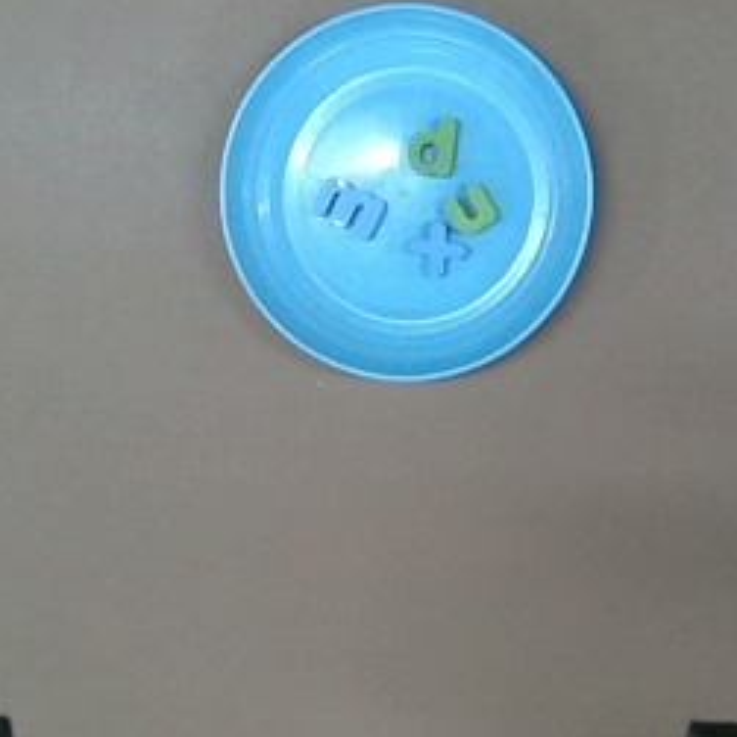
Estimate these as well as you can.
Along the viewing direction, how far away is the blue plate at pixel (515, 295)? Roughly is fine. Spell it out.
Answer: sixty-two centimetres
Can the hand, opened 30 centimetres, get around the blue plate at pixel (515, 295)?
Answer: yes
